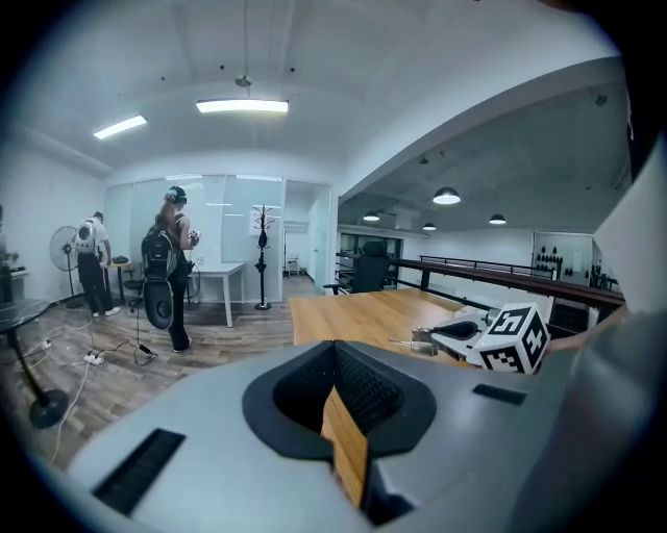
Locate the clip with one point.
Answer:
(423, 337)

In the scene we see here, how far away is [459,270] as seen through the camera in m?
1.040

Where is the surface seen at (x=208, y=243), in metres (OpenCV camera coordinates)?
(-2.452, -0.431, 2.608)

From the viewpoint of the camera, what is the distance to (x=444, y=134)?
3.481 feet

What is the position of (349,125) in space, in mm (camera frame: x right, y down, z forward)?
(317, -2897, 2633)

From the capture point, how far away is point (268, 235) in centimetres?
297.6

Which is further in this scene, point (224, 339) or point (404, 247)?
point (404, 247)

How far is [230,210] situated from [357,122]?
3021 mm

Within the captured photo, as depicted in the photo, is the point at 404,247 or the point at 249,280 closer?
the point at 249,280

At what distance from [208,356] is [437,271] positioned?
7.930 feet

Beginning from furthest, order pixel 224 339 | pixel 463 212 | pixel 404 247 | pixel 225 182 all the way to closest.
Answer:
pixel 404 247, pixel 463 212, pixel 225 182, pixel 224 339

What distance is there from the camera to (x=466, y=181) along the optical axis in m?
3.331

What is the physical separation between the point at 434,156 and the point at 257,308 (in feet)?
16.178

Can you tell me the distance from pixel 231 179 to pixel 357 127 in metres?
2.708

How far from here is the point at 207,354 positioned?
1.309 m

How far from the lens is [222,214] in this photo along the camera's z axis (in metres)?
2.626

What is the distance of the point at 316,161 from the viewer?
120.63 inches

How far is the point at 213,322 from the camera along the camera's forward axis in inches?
79.14
